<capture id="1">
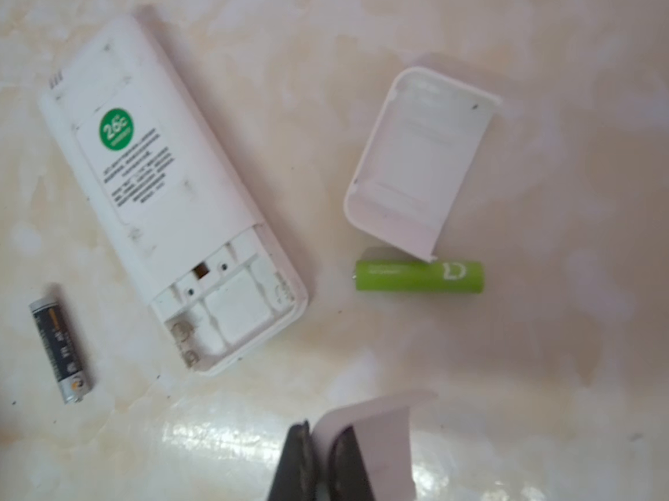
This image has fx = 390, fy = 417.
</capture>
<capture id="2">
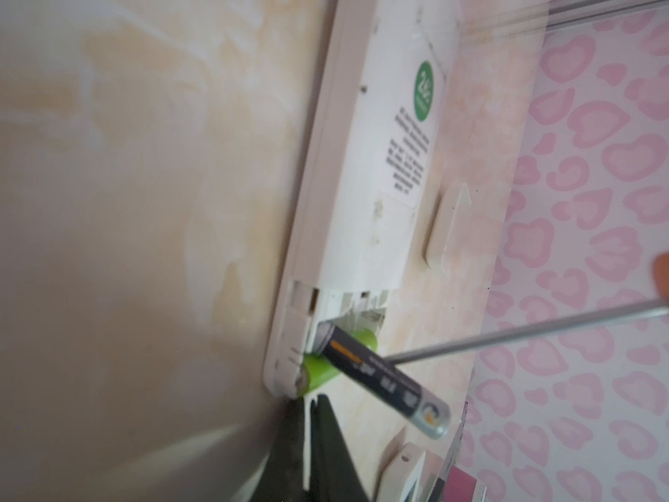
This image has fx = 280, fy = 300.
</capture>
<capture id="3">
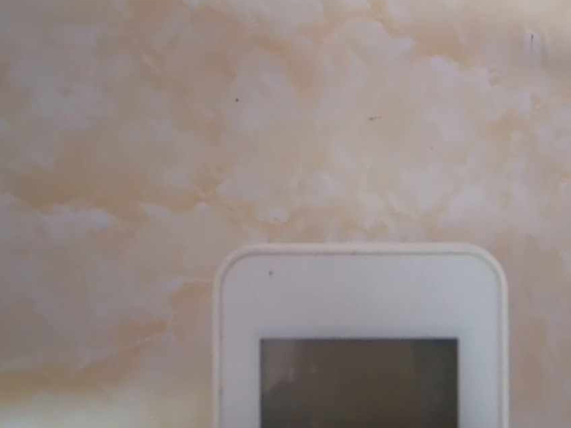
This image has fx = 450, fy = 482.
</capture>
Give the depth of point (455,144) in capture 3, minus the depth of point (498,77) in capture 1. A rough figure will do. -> 54 millimeters
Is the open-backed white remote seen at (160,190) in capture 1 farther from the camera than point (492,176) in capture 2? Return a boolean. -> false
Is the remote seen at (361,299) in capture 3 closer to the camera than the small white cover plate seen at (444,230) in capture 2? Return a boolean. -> true
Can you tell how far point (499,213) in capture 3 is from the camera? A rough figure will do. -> approximately 196 millimeters
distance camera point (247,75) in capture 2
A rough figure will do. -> approximately 59 millimeters
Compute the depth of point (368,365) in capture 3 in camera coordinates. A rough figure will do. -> approximately 79 millimeters
